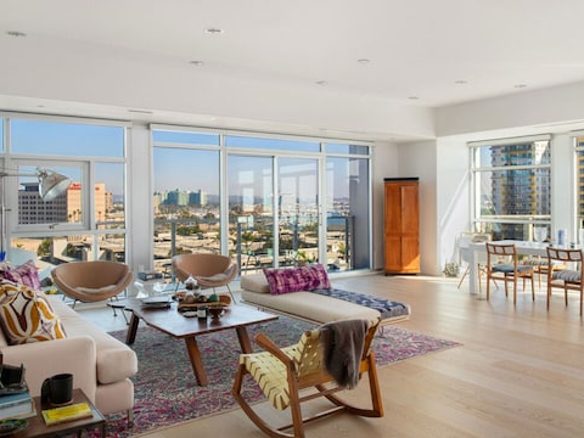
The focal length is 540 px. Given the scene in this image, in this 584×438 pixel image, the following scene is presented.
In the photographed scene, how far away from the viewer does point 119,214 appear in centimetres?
768

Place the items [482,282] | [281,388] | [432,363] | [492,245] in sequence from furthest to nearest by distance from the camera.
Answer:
[482,282] → [492,245] → [432,363] → [281,388]

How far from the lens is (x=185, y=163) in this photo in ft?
27.0

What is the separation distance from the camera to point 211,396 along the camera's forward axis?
13.0 feet

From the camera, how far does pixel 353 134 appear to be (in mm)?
9355

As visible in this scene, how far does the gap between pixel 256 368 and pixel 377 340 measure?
2.23 m

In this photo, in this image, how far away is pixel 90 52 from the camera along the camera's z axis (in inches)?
244

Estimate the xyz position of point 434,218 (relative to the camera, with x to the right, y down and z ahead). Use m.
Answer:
(2.67, -0.01, 9.91)

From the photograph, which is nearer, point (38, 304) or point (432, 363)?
point (38, 304)

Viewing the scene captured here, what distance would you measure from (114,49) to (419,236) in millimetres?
6352

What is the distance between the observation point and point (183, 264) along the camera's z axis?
23.5 feet

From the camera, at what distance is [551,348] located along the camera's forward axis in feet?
16.2

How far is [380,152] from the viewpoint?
10446mm

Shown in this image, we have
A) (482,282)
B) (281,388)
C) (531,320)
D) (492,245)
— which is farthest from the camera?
(482,282)

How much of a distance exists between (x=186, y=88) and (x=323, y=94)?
7.23 ft

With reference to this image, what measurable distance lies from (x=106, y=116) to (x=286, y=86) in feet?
8.07

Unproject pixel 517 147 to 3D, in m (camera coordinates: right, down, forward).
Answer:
(4.09, -1.29, 9.53)

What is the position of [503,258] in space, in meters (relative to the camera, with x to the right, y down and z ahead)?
(3.69, 0.69, 9.22)

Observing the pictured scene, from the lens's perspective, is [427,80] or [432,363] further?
[427,80]

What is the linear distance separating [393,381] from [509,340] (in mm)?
1775

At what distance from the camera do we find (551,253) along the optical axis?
6.68 metres

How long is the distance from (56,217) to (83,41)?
8.10 feet

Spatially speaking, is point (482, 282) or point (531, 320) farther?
point (482, 282)
